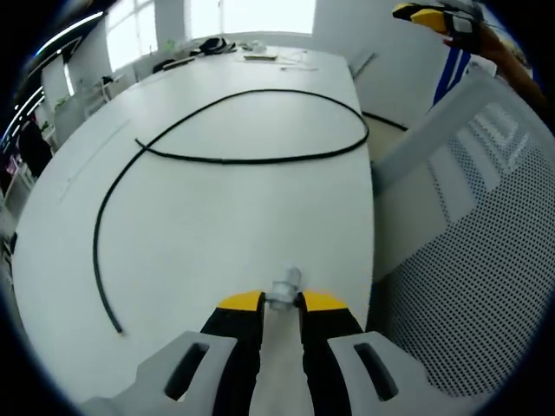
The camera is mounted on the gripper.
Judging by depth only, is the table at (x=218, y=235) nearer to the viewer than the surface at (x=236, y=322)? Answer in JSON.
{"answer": false}
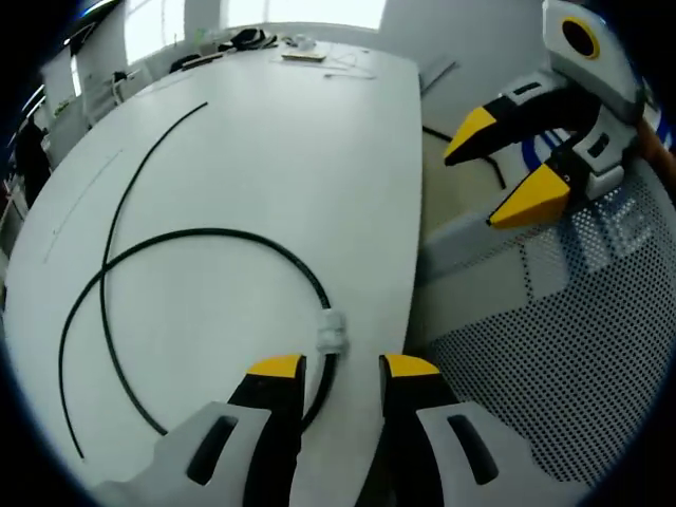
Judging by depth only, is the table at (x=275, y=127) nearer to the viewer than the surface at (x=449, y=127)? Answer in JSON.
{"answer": true}
